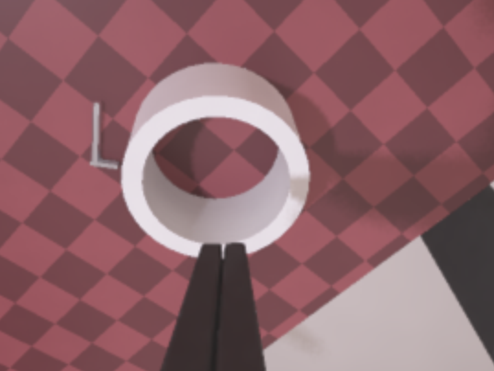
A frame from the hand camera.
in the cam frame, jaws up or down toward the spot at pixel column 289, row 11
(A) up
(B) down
A
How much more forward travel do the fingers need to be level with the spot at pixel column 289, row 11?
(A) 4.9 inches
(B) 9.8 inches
A
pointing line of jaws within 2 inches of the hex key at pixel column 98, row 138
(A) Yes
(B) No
B
